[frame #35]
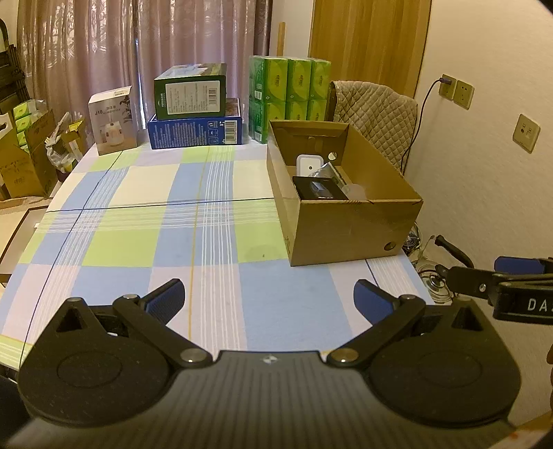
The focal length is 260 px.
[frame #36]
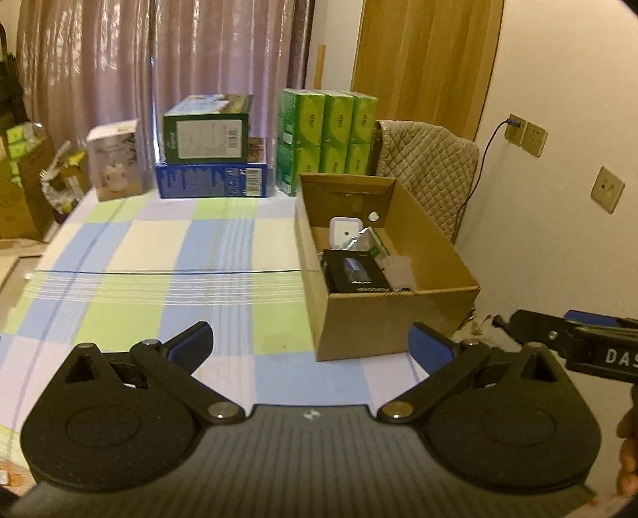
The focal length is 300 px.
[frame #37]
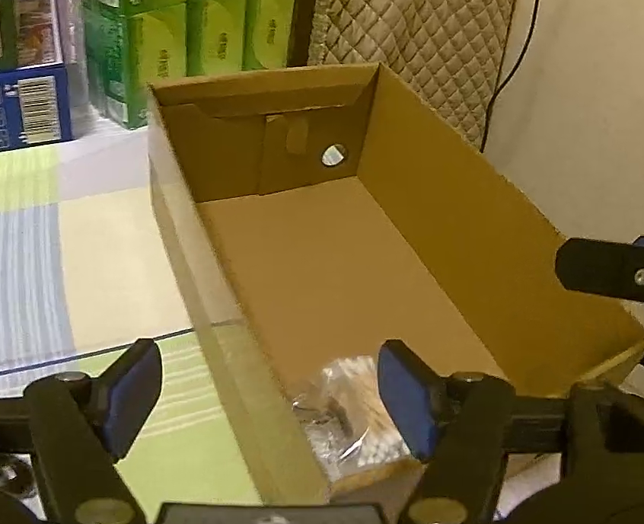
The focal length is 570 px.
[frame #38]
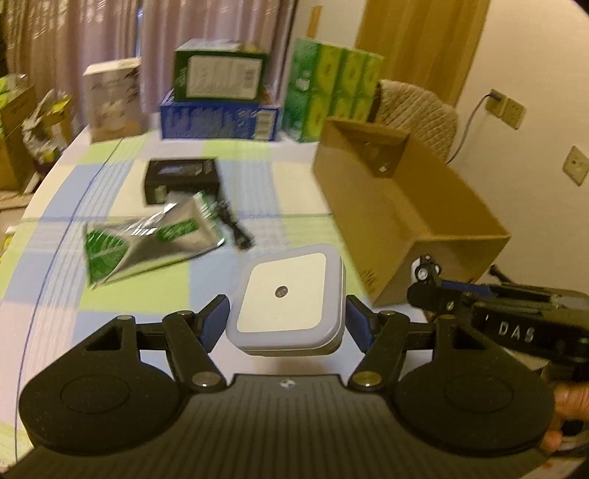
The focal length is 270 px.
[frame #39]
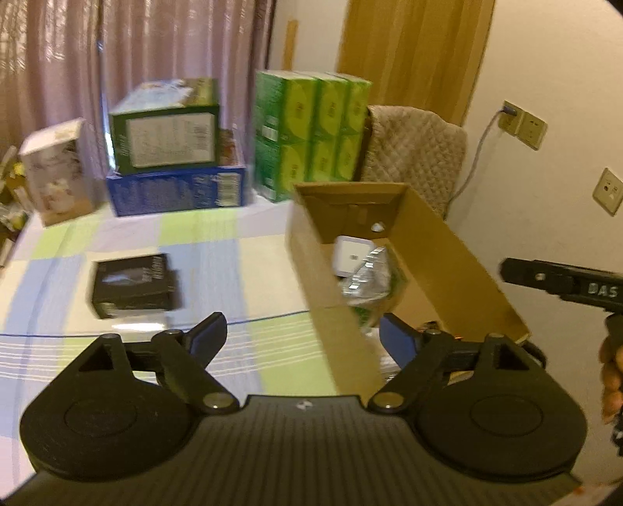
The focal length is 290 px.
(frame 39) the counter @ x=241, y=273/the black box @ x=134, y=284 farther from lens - The counter
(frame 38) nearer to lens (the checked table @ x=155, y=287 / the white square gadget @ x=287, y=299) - The white square gadget
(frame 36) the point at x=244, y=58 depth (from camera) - 131.2 cm
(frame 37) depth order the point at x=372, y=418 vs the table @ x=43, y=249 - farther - The table @ x=43, y=249
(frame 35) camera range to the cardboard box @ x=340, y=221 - 36.6 cm
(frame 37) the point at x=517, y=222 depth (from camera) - 38.2 cm
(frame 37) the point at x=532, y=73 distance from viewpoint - 90.6 cm
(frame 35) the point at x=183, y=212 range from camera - 50.8 cm
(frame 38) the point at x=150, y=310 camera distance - 28.7 cm
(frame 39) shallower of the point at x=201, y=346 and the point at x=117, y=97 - The point at x=201, y=346
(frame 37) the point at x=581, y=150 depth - 86.5 cm
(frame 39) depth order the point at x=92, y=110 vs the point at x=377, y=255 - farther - The point at x=92, y=110
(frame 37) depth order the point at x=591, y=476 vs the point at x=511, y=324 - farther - The point at x=511, y=324
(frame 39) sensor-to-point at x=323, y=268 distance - 32.9 cm
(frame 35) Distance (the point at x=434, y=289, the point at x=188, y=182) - 69.2 cm
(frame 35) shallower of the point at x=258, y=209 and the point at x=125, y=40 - The point at x=258, y=209
